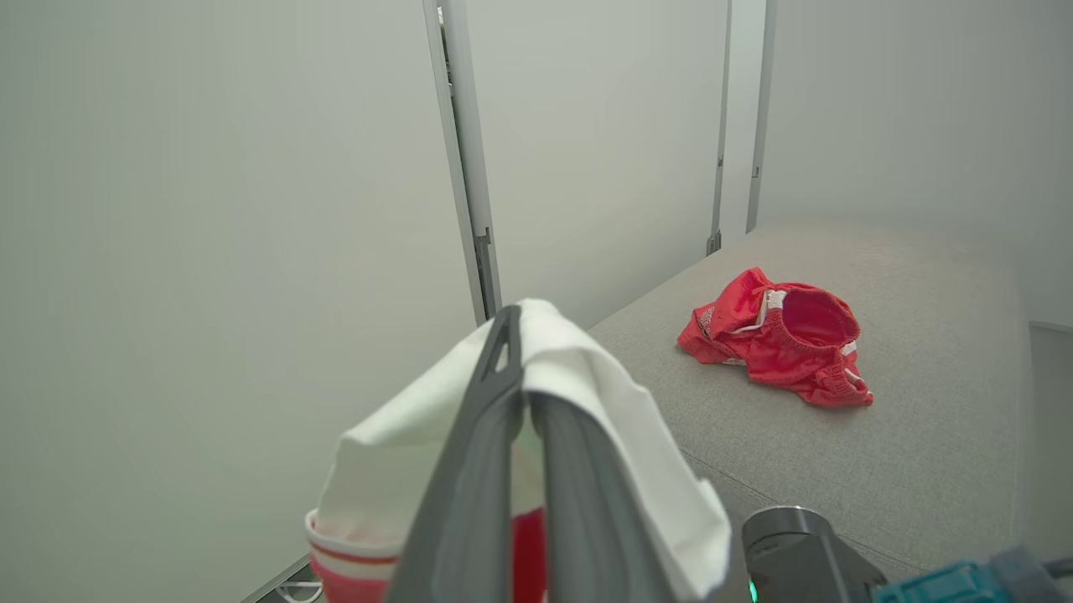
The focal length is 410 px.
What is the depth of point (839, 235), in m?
0.960
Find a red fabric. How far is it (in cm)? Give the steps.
Position in the image: (791, 354)
Endpoints: (769, 385), (807, 284)
Size in pixels = sqrt((807 - 769)**2 + (385 - 284)**2) = 108 px
True size ~ 12.8 cm
Distance from the camera = focal length * true size / size in pixels = 410 * 12.8 / 108 = 48.6 cm
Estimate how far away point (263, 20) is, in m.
0.466
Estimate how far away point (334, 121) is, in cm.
55.0
